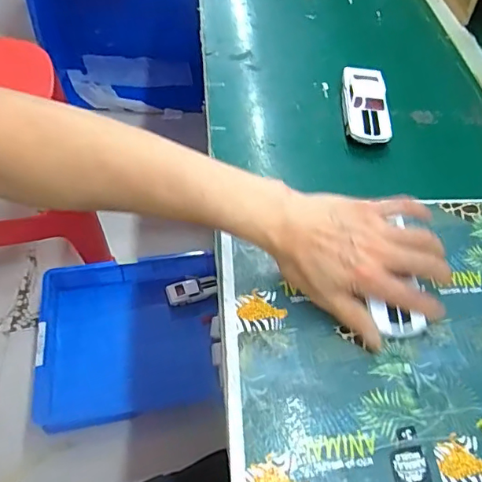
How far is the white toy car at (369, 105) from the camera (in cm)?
62.0
